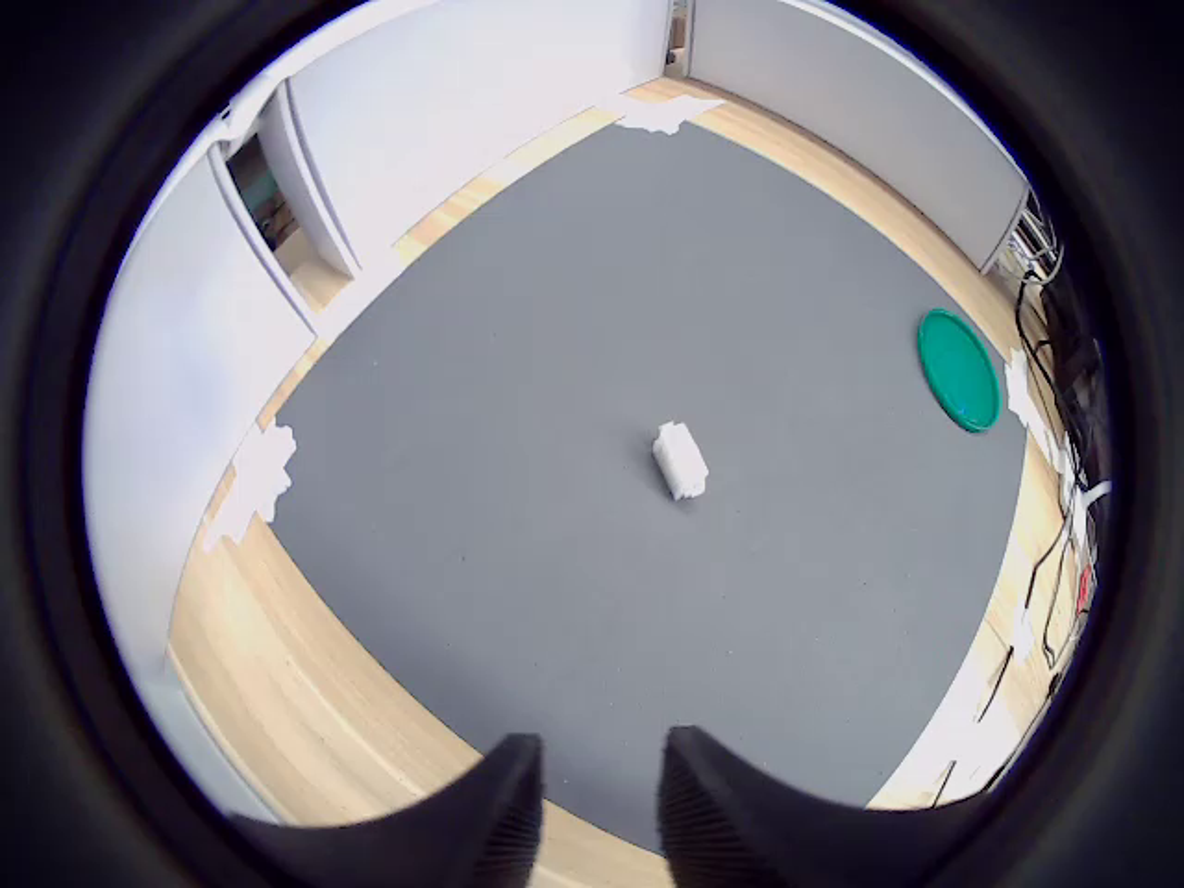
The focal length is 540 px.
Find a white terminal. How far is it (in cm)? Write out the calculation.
Pixel: (676, 452)
Opposite edges: (663, 424), (696, 494)
Span in the image = √((696 − 663)² + (494 − 424)²) = 77 px
Actual span ≈ 3.1 cm
Distance from the camera = focal length × actual span ÷ span in the image = 540 × 3.1 ÷ 77 = 21.7 cm
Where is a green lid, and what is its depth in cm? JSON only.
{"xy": [955, 359], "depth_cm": 24.2}
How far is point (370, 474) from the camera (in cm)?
22.2
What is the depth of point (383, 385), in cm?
23.6
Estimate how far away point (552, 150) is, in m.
0.294
